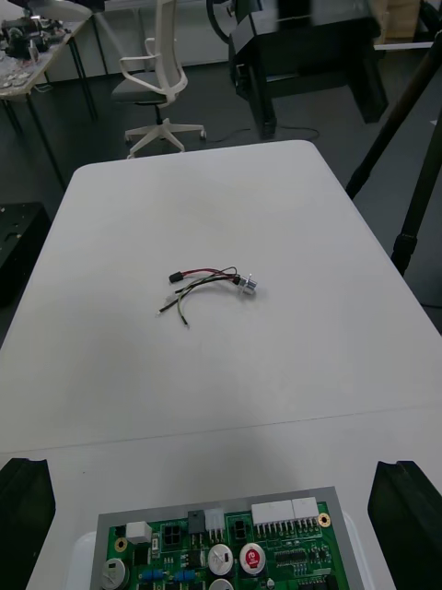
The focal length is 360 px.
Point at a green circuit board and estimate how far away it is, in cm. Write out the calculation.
Position in the image: (310, 554)
Edge pixels: (108, 546), (337, 546)
Size in pixels = 337 - 108 = 229 px
Physical size ≈ 17.2 cm
Depth = focal length × physical size / size in pixels = 360 × 17.2 / 229 = 27.0 cm
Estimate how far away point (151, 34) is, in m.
3.860
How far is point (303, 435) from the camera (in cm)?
47.5
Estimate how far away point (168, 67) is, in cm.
234.6
